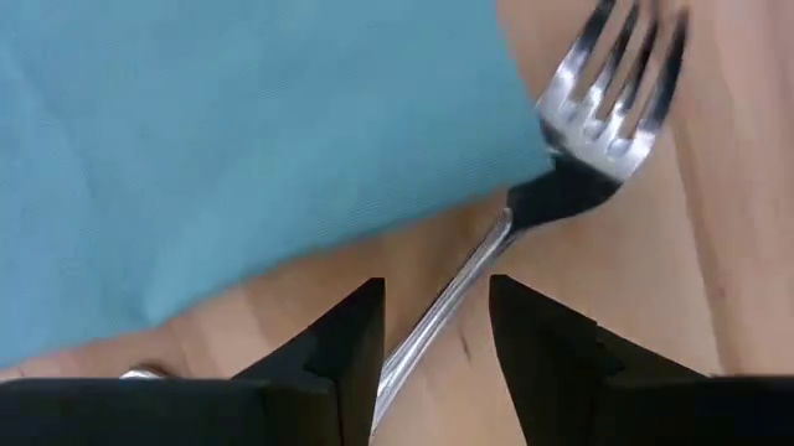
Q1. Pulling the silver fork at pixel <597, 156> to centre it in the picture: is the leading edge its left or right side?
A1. left

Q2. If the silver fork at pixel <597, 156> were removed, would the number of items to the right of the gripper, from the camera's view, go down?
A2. yes

